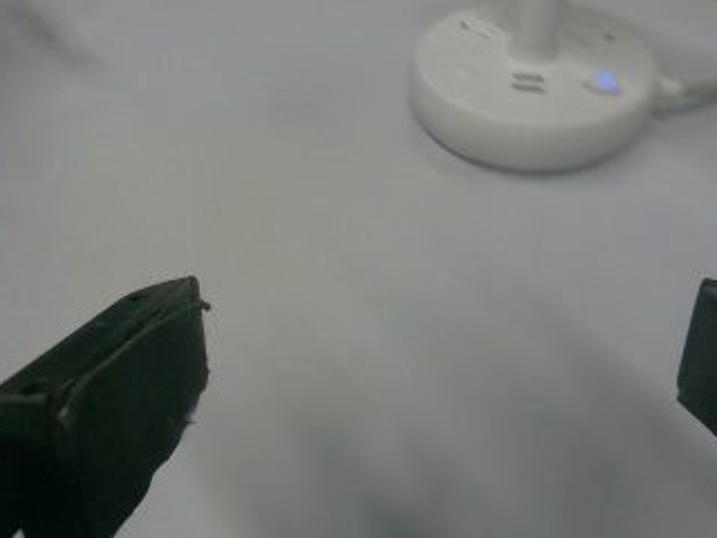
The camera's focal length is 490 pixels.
point 527,227 depth estimate: 20.4 cm
d(point 711,456, point 552,198): 11.6 cm
camera distance point 626,254 minus point 169,344: 11.6 cm
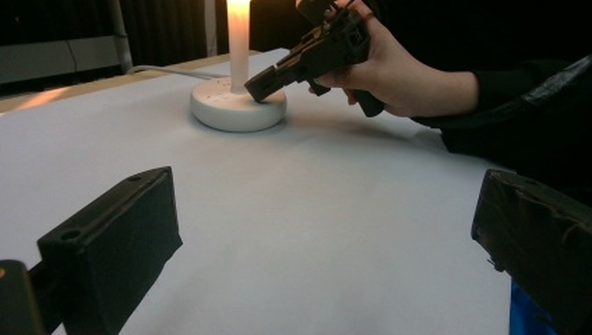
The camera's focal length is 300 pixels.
point 476,182 depth estimate: 31.0 cm
d(point 130,131, point 553,275): 35.7 cm
camera distance point 217,80 minus point 130,131: 7.2 cm
